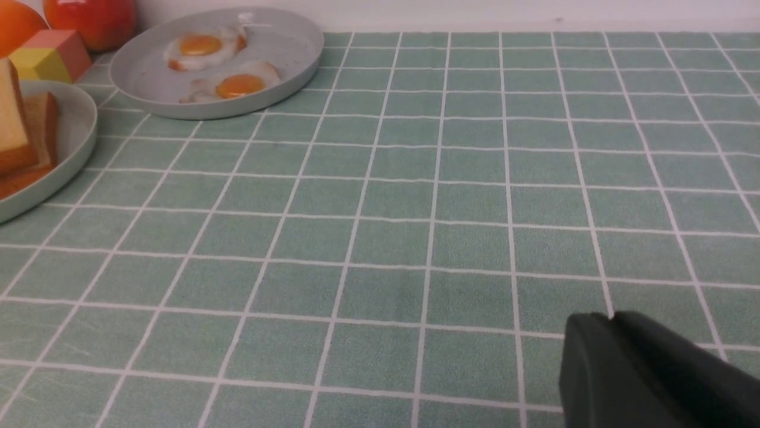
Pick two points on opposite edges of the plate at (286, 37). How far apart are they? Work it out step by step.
Physical span: about 18.5 cm
Edges: (111, 79), (323, 49)
Span in pixels = sqrt((323 - 111)^2 + (79 - 49)^2) = 214 px
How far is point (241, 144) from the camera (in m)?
0.417
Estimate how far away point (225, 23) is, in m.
0.539
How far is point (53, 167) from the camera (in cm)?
37.6
